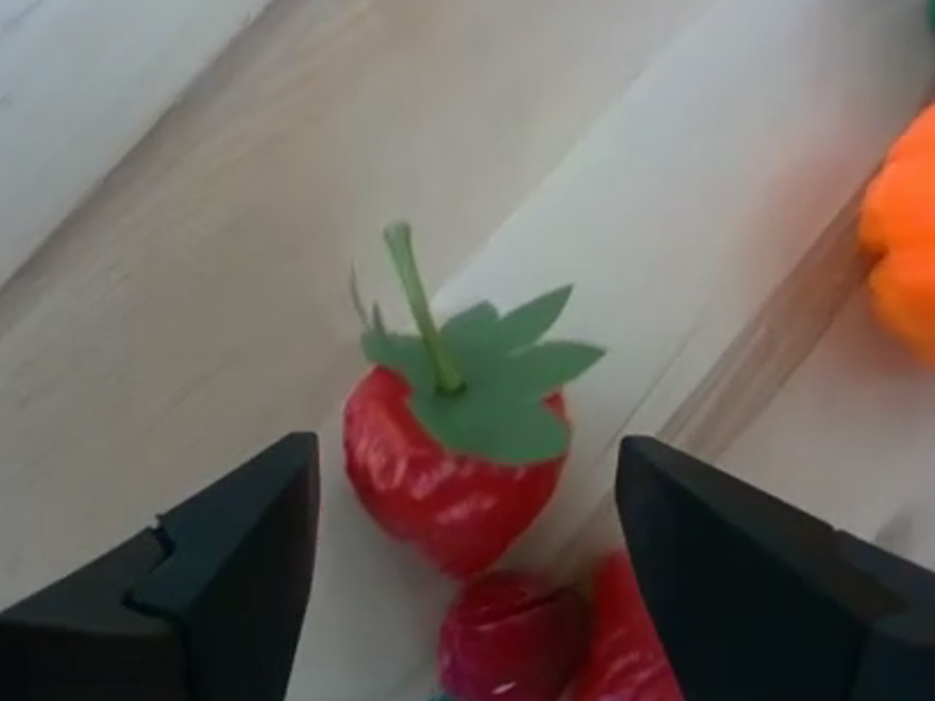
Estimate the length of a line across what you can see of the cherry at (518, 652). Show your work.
Actual size ≈ 2.0 cm
Endpoints: (445, 624), (571, 672)
Apparent size = √((571 - 445)² + (672 - 624)²) = 135 px
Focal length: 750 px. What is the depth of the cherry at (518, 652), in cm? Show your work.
Distance = focal length · actual size / apparent size = 750 · 2.0 / 135 = 11.1 cm
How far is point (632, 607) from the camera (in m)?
0.111
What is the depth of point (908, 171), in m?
0.114
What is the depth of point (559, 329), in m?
0.126
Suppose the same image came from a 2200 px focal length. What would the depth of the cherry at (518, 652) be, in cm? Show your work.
Distance = focal length · actual size / apparent size = 2200 · 2.0 / 135 = 32.6 cm
